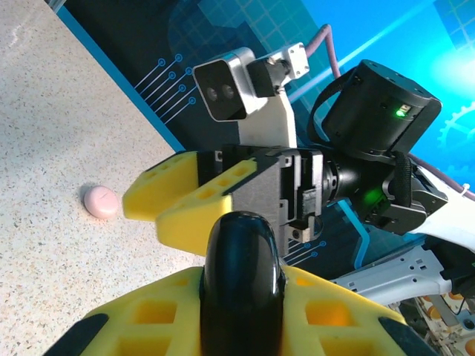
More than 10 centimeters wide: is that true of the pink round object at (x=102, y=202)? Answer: no
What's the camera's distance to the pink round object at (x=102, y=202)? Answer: 40.0 centimeters
